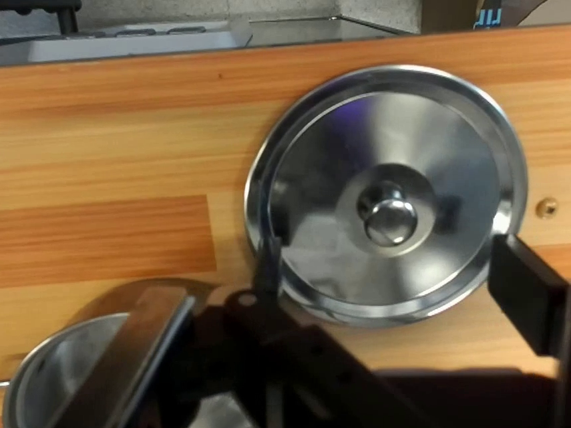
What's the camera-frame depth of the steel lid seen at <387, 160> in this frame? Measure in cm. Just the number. 16.0
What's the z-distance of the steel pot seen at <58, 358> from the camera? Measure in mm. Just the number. 171
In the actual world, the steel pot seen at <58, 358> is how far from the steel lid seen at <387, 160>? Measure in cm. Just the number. 13.0
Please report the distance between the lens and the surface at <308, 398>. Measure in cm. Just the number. 8.4
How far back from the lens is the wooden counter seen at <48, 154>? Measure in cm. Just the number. 16.4
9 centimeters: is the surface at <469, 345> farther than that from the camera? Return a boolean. true
